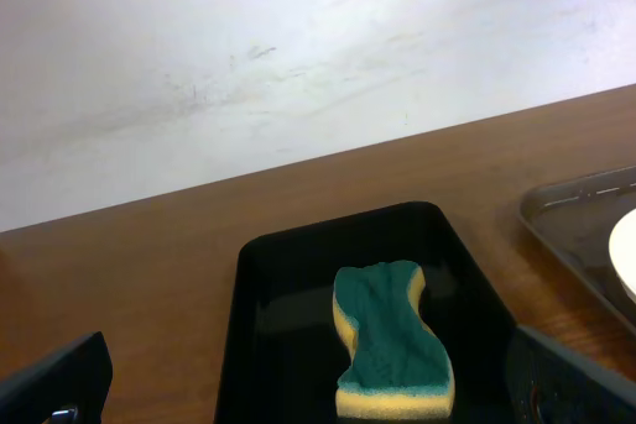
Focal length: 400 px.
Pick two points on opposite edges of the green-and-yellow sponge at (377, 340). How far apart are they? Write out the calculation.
Physical span: about 6.6 cm
Edge pixels: (342, 341), (436, 339)
Span in pixels = sqrt((436 - 342)^2 + (341 - 339)^2) = 94 px
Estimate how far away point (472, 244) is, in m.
0.38
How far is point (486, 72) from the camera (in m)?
0.58
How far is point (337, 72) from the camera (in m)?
0.57
